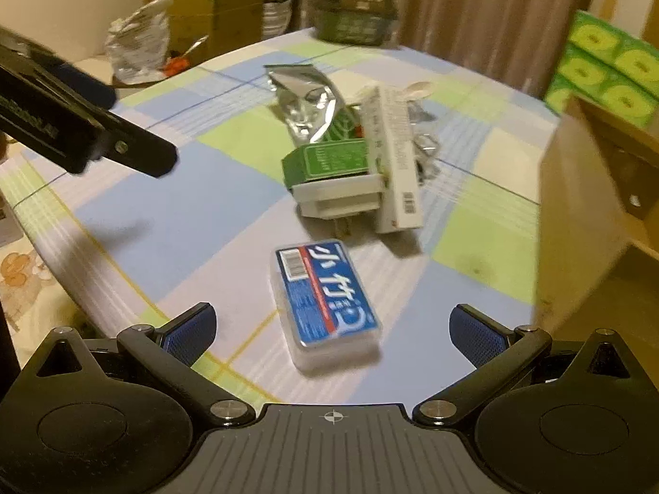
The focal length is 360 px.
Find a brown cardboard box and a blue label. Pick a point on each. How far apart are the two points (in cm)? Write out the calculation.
Brown cardboard box: pixel (626, 257), depth ≈ 15.2 cm
Blue label: pixel (324, 292), depth ≈ 21.9 cm
Gap in the image plane ≈ 17.4 cm
Depth gap = 21.9 - 15.2 = 6.7 cm
Distance = √(gap in the image plane² + depth gap²) = √(17.4² + 6.7²) = 18.6 cm
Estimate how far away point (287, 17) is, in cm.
152.1
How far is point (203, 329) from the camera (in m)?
0.11
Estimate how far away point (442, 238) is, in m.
0.32
